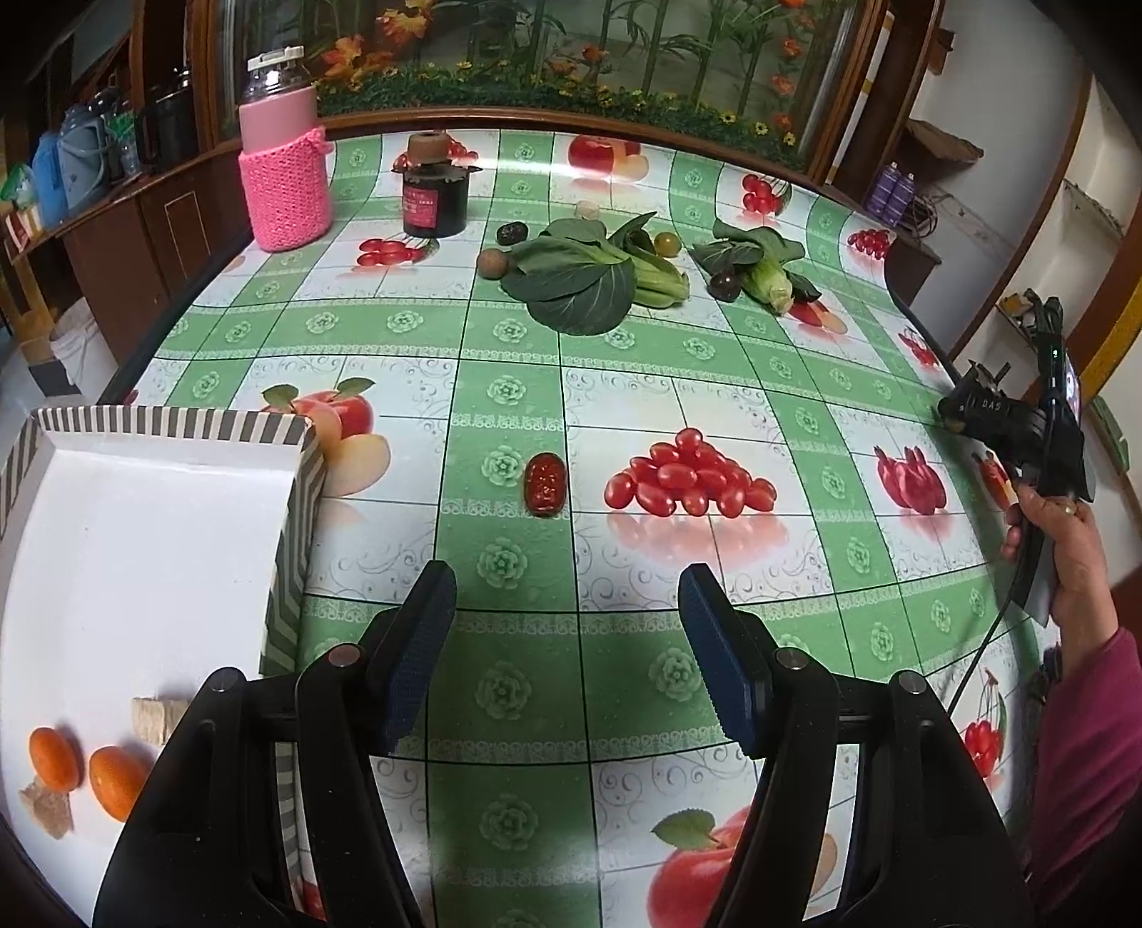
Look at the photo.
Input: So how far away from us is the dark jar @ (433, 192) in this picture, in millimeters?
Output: The camera sees the dark jar @ (433, 192) at a depth of 292 millimeters.
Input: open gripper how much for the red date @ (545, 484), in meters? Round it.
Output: Width-wise, the red date @ (545, 484) comes in at 0.02 meters.
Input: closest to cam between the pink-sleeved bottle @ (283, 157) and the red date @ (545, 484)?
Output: Checking the pink-sleeved bottle @ (283, 157) against the red date @ (545, 484), the one with less depth is the red date.
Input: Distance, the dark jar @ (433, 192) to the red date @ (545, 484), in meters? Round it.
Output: A string stretched from the dark jar @ (433, 192) to the red date @ (545, 484) would measure 0.27 meters.
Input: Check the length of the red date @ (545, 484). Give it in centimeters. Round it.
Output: The actual length of the red date @ (545, 484) is close to 3 centimeters.
